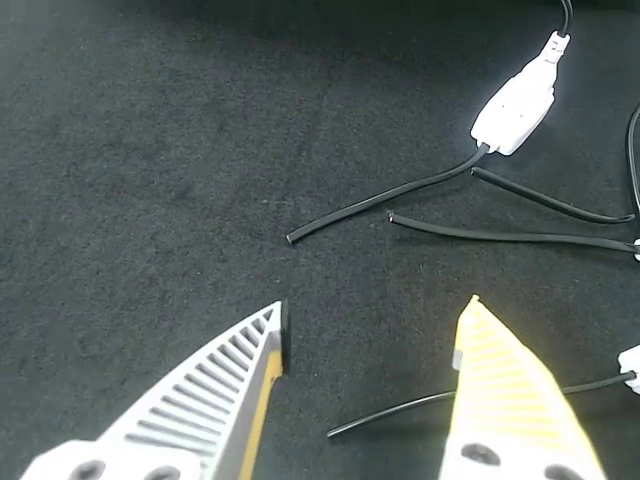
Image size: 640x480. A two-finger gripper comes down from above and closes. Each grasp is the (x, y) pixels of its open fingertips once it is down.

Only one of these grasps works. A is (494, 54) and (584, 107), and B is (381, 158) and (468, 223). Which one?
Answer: A

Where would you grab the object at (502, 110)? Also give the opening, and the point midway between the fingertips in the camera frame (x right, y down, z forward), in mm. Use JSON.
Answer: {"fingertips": [[492, 56], [580, 112]], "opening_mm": 61, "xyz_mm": [131, -88, 267]}

